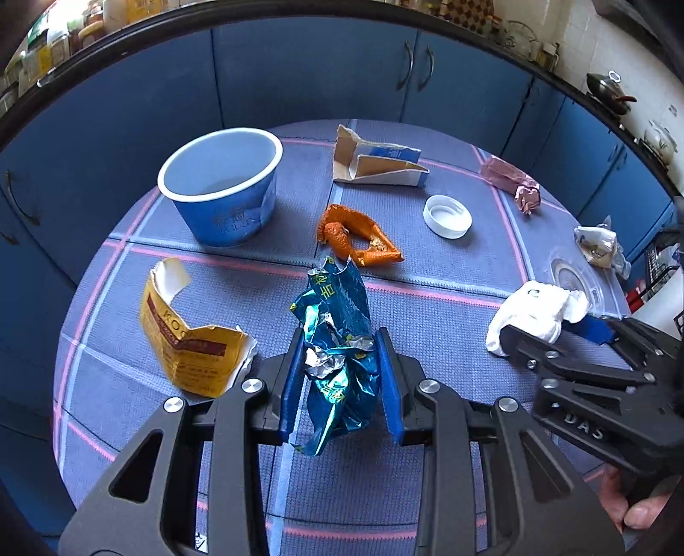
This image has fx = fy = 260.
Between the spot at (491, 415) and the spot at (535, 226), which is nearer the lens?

The spot at (491, 415)

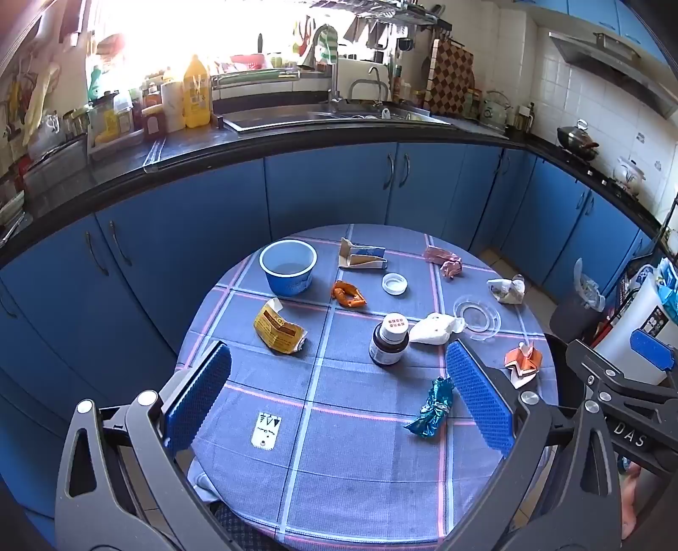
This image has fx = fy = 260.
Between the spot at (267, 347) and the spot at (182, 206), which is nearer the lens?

The spot at (267, 347)

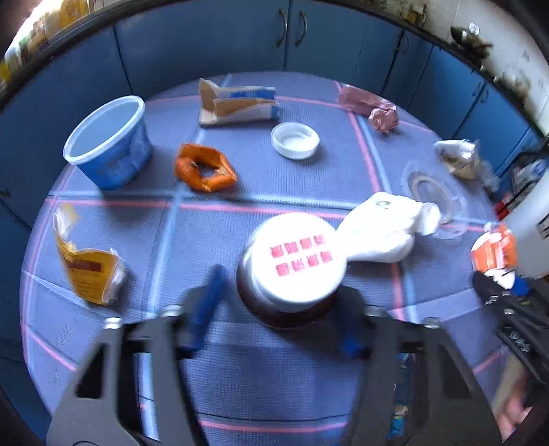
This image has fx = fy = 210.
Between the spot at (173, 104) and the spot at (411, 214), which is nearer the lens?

The spot at (411, 214)

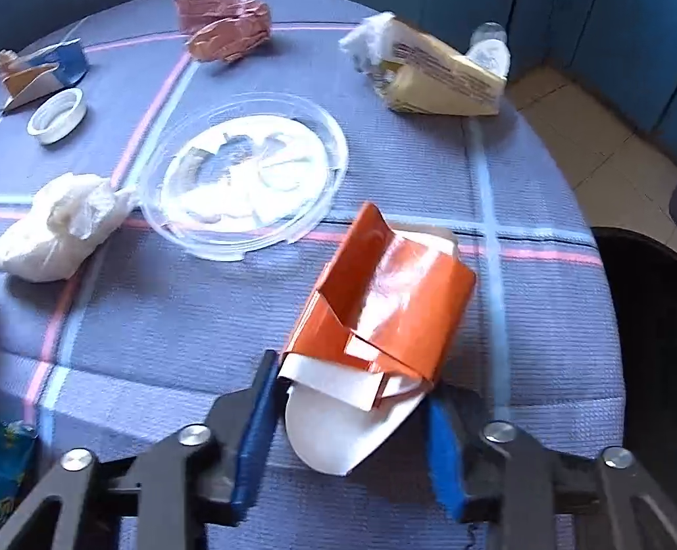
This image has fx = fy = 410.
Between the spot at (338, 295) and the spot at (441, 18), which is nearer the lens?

The spot at (338, 295)

